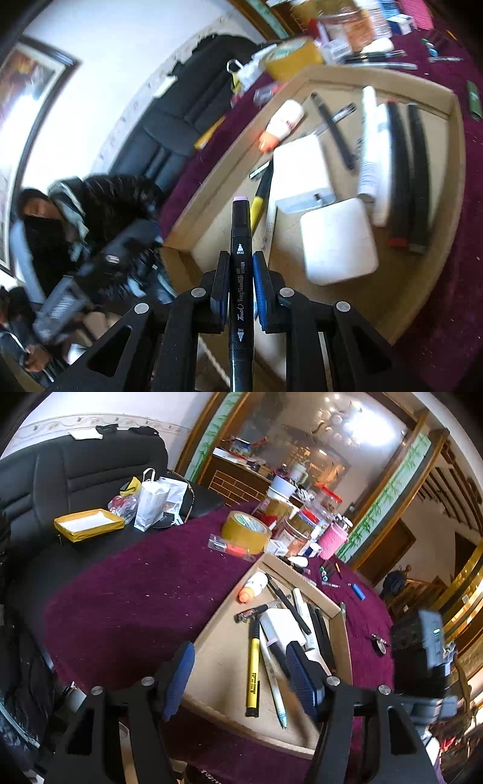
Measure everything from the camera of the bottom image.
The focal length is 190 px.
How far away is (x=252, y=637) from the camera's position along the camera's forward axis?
0.223 m

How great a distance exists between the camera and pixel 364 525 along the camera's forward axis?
1216 mm

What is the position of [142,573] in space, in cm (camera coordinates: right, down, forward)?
(-13.0, -2.8, 22.2)

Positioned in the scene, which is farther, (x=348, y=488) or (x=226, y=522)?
(x=348, y=488)

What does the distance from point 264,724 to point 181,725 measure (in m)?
0.081

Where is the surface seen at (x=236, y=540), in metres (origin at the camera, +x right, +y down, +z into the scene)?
(-0.008, -0.113, 0.373)

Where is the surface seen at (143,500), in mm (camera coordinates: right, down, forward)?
(-441, -430, 681)

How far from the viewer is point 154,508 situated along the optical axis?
72.2 centimetres

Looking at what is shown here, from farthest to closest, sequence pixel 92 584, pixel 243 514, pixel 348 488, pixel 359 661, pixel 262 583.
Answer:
pixel 348 488 > pixel 243 514 > pixel 359 661 > pixel 262 583 > pixel 92 584

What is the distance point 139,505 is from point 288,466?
116.1 cm

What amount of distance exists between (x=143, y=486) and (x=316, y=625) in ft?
2.871

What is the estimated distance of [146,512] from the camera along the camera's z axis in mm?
713

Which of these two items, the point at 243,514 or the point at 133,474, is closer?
the point at 243,514

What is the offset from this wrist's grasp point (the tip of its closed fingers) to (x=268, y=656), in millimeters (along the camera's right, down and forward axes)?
(34, 40, 84)

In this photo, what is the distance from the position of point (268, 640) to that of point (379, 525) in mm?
1571

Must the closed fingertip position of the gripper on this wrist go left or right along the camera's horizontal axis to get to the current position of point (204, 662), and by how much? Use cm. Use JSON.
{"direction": "left", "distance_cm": 3.6}

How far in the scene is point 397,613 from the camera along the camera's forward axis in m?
2.586

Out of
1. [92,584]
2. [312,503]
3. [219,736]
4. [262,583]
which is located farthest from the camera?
[312,503]

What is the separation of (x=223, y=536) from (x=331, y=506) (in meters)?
0.389

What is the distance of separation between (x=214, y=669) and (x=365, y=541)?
5.389 feet

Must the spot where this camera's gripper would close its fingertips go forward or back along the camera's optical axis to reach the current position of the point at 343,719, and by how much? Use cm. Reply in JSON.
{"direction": "back", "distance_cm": 8.0}

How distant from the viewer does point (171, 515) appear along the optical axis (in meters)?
0.957

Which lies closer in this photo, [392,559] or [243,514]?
[243,514]

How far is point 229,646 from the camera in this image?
0.676 ft

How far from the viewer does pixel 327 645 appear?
279 millimetres

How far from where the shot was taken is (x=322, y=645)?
276 millimetres

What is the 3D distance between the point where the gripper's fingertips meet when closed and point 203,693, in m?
0.071
